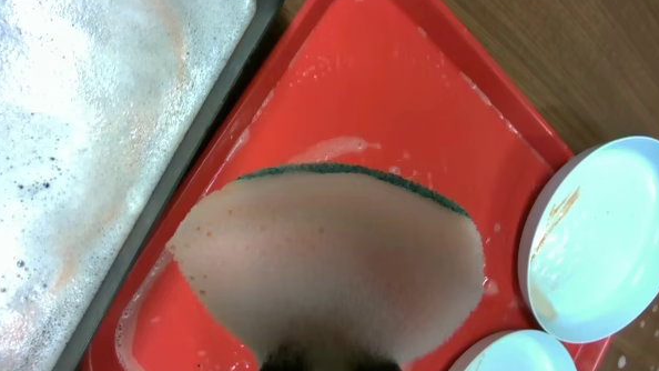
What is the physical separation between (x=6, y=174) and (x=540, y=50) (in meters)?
0.359

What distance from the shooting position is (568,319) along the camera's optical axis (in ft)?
1.051

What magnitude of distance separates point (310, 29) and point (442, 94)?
4.10 inches

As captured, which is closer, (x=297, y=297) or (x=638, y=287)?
(x=297, y=297)

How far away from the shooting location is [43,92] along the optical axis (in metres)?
0.166

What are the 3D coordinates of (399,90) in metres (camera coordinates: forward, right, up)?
(0.240, 0.047, 0.063)

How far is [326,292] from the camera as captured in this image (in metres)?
0.073

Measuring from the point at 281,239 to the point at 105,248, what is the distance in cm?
15.0

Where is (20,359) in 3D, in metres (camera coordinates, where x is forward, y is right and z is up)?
(0.172, -0.149, -0.084)

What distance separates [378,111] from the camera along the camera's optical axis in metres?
0.236

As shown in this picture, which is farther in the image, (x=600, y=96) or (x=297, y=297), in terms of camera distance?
(x=600, y=96)

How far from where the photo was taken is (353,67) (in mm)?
226

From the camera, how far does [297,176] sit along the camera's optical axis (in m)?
0.080

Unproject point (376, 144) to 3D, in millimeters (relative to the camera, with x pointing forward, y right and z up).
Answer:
(238, 31, 27)

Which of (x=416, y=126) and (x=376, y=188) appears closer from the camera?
(x=376, y=188)

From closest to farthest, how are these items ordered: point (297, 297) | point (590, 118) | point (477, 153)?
point (297, 297)
point (477, 153)
point (590, 118)

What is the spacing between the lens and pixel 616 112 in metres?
0.336

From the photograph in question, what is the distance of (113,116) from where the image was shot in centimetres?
17.7

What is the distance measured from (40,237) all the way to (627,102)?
1.542 ft

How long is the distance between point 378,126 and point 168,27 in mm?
133

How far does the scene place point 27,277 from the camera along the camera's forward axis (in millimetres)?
170

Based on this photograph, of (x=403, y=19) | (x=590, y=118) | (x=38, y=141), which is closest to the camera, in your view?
(x=38, y=141)

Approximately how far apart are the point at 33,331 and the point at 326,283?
182 mm
